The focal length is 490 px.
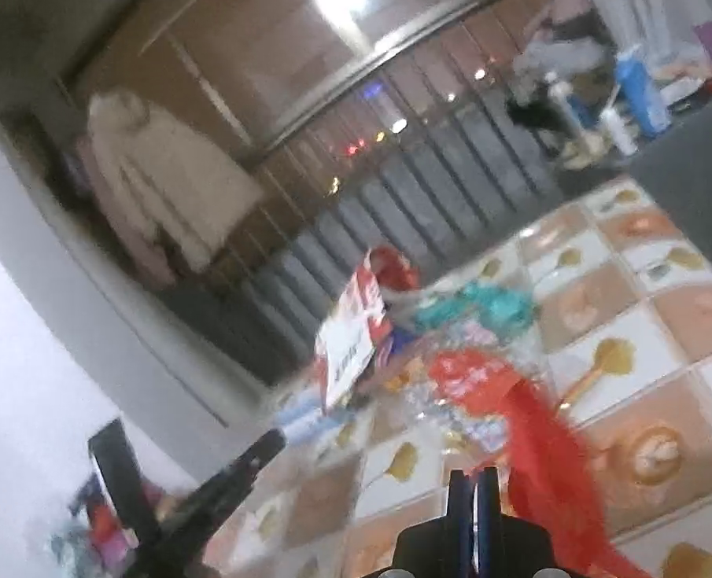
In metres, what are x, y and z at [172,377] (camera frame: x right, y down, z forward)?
(-0.603, 0.256, 1.476)

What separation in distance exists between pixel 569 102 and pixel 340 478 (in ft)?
2.814

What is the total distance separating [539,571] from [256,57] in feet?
8.927

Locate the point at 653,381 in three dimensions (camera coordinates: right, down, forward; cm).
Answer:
(17.7, 5.2, 24.8)

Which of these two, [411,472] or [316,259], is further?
[316,259]

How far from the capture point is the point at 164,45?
2.304 metres

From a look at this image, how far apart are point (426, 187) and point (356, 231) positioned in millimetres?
430

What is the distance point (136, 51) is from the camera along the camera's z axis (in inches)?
90.75

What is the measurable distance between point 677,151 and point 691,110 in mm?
100

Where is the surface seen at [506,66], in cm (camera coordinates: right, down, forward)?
(69.5, -118.5, 225.8)

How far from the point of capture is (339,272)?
2629 mm

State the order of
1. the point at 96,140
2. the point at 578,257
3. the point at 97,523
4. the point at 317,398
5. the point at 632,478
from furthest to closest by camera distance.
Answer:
the point at 96,140 → the point at 97,523 → the point at 317,398 → the point at 578,257 → the point at 632,478

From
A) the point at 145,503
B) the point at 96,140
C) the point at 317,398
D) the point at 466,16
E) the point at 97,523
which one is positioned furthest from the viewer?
the point at 466,16

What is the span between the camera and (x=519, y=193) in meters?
2.359

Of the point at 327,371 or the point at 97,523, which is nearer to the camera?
the point at 327,371

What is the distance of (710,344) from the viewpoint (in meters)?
0.238

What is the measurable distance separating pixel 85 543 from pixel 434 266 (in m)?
2.045

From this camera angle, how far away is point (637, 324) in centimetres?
30.3

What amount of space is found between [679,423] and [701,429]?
0.049ft

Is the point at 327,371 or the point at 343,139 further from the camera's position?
the point at 343,139

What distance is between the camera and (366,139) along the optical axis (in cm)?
246.6

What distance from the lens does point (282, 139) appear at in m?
2.497

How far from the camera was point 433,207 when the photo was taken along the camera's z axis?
2.455 meters
